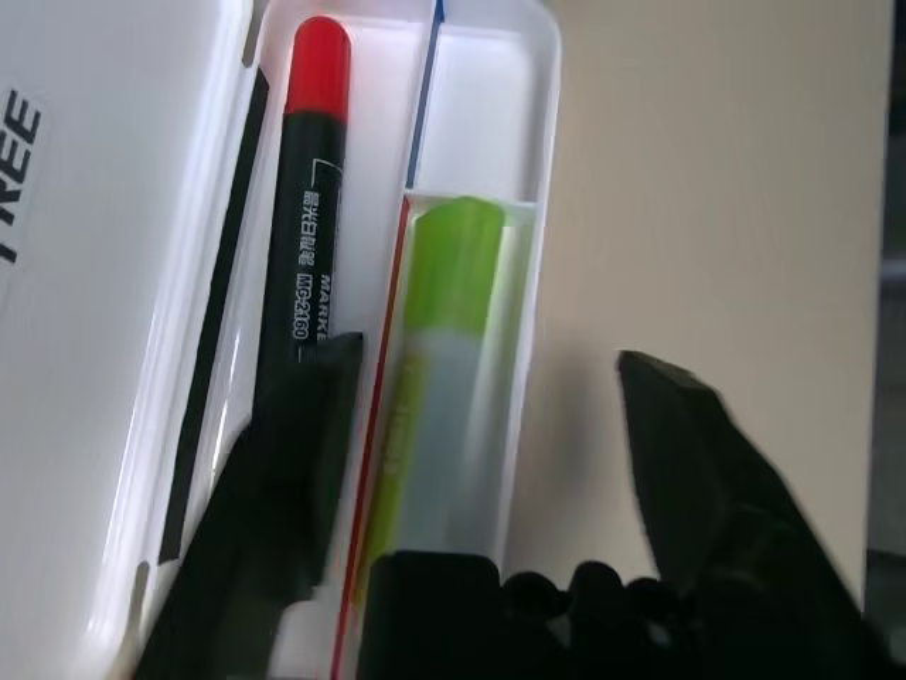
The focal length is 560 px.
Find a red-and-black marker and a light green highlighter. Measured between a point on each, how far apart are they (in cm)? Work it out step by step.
Red-and-black marker: at (313, 145), depth ≈ 15.3 cm
Light green highlighter: at (457, 234), depth ≈ 15.0 cm
Gap across the image ≈ 4.7 cm
Depth gap = 15.3 - 15.0 = 0.3 cm
Distance = √(gap across the image² + depth gap²) = √(4.7² + 0.3²) = 4.7 cm
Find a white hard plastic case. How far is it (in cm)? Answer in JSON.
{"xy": [136, 85], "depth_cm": 13.2}
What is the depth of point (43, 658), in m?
0.120
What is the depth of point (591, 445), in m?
0.149
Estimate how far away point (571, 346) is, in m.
0.154
